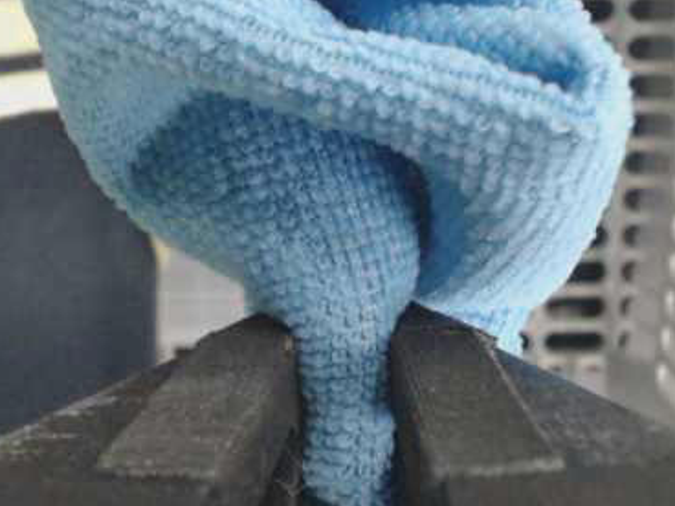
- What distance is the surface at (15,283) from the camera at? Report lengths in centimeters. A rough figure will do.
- 35 cm
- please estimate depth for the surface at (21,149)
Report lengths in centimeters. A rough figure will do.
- 34 cm
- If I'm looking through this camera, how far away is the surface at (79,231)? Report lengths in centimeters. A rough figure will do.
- 35 cm
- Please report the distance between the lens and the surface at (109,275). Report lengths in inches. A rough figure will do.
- 14 in
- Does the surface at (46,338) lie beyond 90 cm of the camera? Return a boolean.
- false
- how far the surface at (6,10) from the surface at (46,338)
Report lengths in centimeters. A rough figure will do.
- 10 cm
